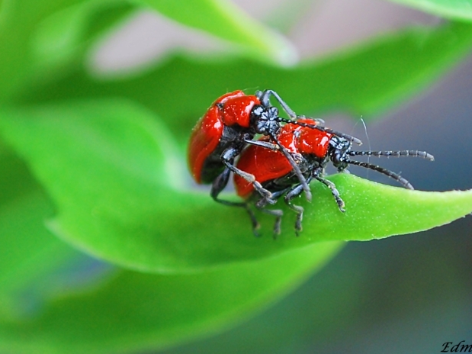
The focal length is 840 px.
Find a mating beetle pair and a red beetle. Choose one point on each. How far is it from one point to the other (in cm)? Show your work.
Mating beetle pair: pixel (272, 154), depth: about 4.8 cm
Red beetle: pixel (309, 165), depth: about 4.7 cm
Offset across the image: about 0.2 cm
Depth offset = 4.8 - 4.7 = 0.1 cm
Total distance = sqrt(offset across the image^2 + depth offset^2) = sqrt(0.2^2 + 0.1^2) = 0.2 cm
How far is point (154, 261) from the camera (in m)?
0.041
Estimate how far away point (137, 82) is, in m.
0.060
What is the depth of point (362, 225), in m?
0.037
